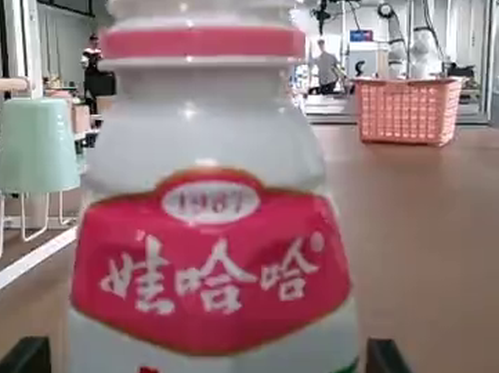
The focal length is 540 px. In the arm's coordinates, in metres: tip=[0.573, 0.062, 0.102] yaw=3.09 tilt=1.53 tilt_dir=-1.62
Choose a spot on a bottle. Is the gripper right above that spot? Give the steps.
Bottle: at (213, 330)
Where the gripper would land: below the image
Offset right in the image ≈ 0.006 m
Offset up in the image ≈ -0.065 m, after correcting for the viewing angle (in raw pixels, the point is above the landing spot)
Image right, in the arm's axes = (cos(yaw), sin(yaw)) = (cos(3.09), sin(3.09)) = (-0.999, 0.052)
Image up, in the arm's axes = (-sin(yaw), cos(yaw)) = (-0.052, -0.999)
Move = offset right × image right + offset up × image up = 0.006 × (-0.999, 0.052) + (-0.065) × (-0.052, -0.999) = (-0.003, 0.065) m
Target = tip + move = (0.573, 0.062) + (-0.003, 0.065) = (0.570, 0.127) m
Distance to move = √((-0.003)² + 0.065²) = 0.065 m
Lined up (within 0.02 m)? 0.065 ≥ 0.02, so no
